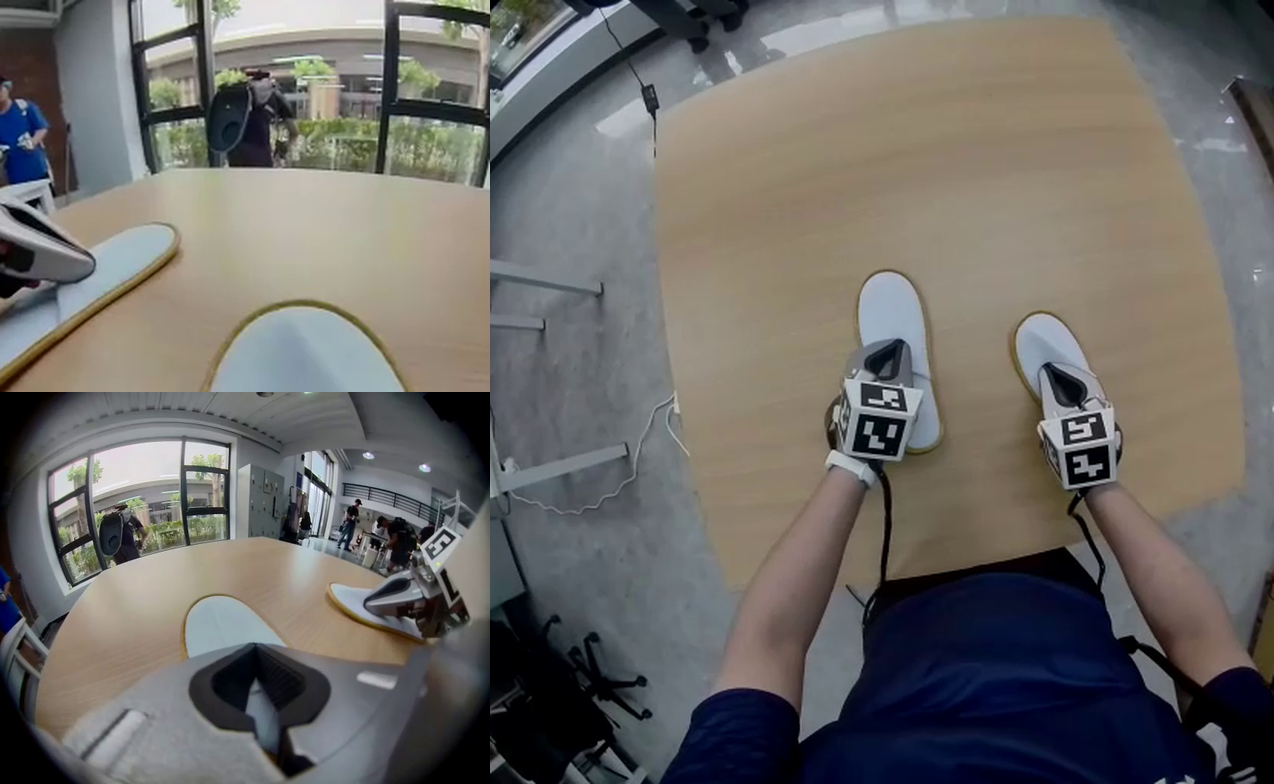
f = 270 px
Prompt: For this image, is the camera closer to point [192, 105] or not, when compared with point [368, 73]? Format: JSON
Response: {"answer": false}

Prompt: For this image, determine the depth of point [188, 55]. (in m) Format: JSON
Response: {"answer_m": 2.69}

Prompt: Next: depth of point [157, 130] minus depth of point [482, 105]. (in m) Format: JSON
Response: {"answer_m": 1.38}

Prompt: What is the depth value of point [256, 131] in m? Format: JSON
Response: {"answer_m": 1.82}

Prompt: Give the depth of point [421, 80] relative to the camera. (in m) Format: JSON
Response: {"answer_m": 1.90}

